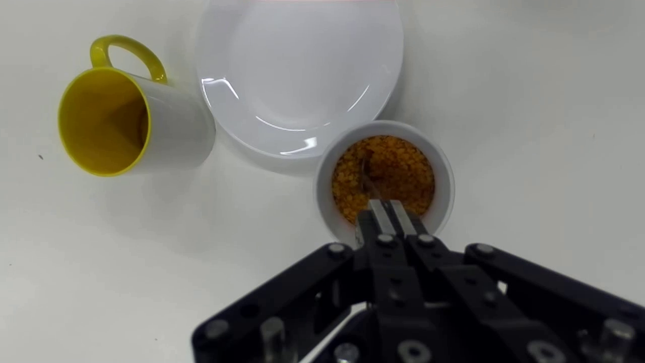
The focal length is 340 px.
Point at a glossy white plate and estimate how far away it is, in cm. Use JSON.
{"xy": [303, 66], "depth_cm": 31.8}
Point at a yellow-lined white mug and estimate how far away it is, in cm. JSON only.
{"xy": [181, 125], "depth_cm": 28.6}
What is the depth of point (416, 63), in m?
0.299
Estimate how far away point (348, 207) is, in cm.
21.9
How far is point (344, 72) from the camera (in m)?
0.311
